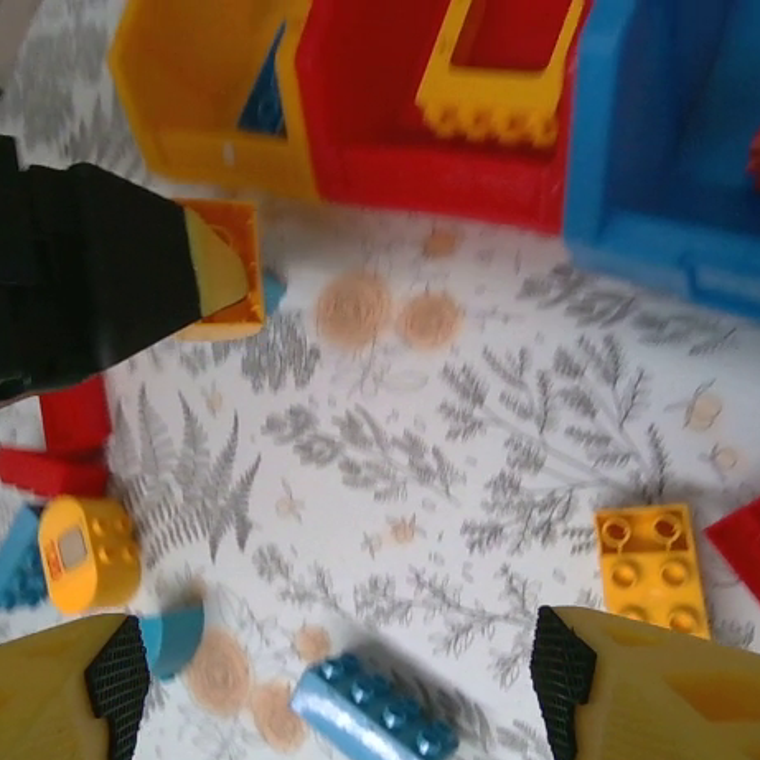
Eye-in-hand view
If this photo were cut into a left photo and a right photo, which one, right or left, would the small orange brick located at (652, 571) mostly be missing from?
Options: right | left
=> left
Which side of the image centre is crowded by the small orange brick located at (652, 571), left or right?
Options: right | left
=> right
